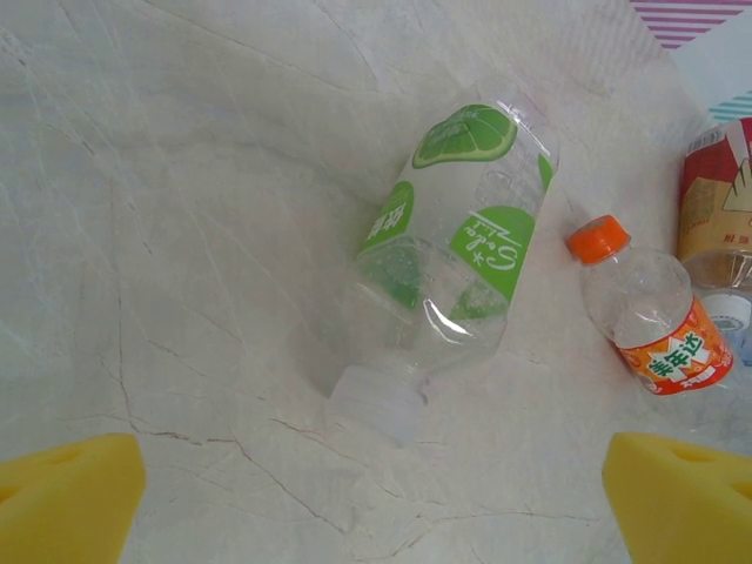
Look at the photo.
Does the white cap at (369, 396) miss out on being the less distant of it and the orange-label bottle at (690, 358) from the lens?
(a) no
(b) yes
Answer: (a) no
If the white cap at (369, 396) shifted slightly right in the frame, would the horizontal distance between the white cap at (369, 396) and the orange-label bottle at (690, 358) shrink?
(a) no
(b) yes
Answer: (b) yes
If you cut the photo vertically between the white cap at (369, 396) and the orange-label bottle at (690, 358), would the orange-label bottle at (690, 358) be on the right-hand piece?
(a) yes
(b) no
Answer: (a) yes
